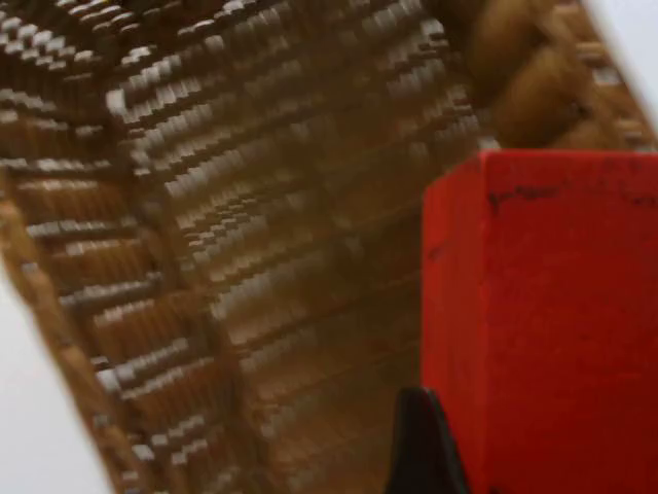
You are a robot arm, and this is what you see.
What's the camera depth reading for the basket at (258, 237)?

30.4 centimetres.

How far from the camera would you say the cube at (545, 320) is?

9.2 centimetres.

